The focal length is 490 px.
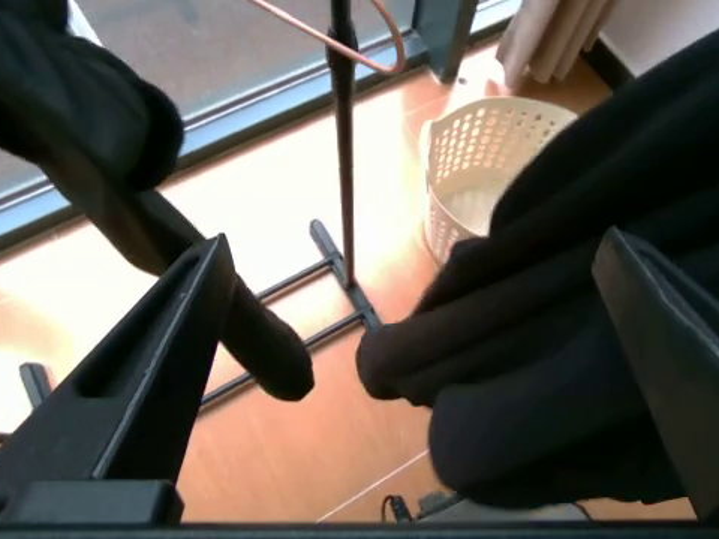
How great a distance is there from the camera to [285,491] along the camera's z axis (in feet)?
3.50

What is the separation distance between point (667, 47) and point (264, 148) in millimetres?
1148

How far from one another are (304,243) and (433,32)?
0.74 metres

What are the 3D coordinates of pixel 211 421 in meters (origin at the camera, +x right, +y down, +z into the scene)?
(-0.339, 0.352, 1.132)

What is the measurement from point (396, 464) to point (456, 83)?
111.7cm

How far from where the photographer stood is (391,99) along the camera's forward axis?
1.47m

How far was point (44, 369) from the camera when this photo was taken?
1187 millimetres

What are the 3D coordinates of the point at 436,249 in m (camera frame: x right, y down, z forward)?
(0.194, -0.050, 1.204)

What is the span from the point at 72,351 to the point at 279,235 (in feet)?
1.88

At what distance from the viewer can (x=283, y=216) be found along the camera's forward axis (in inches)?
52.35

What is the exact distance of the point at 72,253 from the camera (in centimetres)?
130.4

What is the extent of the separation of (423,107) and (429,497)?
3.514ft

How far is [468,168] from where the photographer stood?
1262 mm

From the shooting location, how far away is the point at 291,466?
1.09 m

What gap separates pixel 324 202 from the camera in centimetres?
134.2

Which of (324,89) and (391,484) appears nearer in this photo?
(391,484)

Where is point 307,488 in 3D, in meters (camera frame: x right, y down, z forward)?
(-0.112, 0.484, 1.067)

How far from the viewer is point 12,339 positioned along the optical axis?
47.98 inches

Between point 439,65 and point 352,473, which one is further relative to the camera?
point 439,65

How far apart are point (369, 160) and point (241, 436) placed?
801 millimetres
